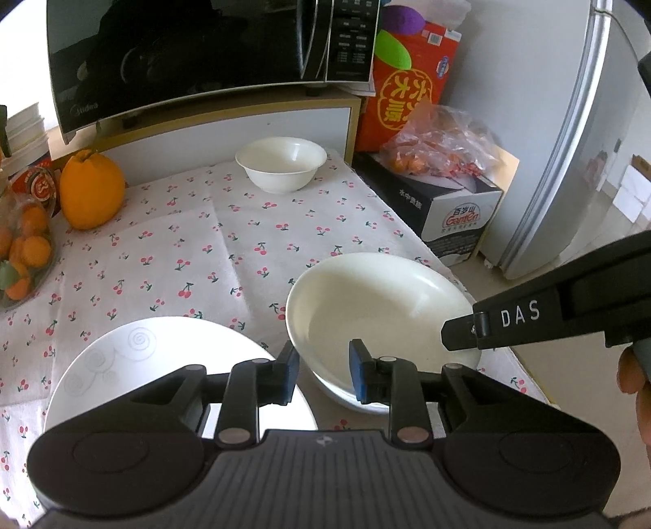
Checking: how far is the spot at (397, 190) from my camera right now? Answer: 62.5 centimeters
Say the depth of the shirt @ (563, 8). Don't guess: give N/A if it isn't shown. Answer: N/A
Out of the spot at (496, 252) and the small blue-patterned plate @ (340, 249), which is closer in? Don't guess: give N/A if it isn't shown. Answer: N/A
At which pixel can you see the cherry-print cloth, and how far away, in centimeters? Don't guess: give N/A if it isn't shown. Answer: (195, 244), 29.9 centimeters
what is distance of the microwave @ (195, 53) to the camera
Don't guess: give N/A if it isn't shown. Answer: 27.5 centimeters
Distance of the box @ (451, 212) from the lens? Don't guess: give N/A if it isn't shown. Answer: 60.0 centimeters
